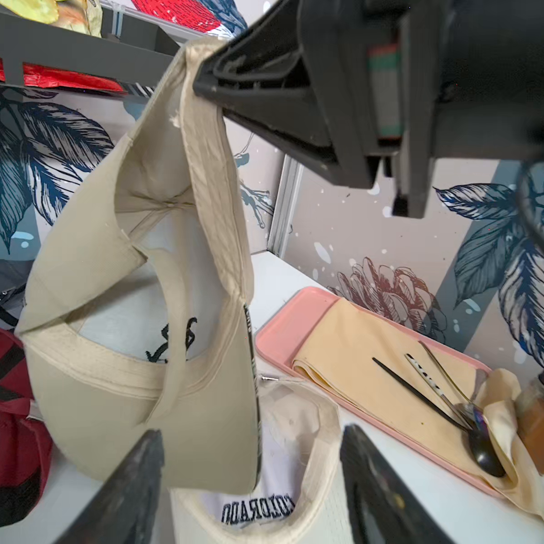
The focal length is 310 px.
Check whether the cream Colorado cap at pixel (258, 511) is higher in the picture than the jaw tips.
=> no
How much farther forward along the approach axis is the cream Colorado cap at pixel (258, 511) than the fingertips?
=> about 10.7cm
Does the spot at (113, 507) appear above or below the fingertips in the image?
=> below
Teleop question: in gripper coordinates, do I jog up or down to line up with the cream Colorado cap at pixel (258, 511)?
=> down
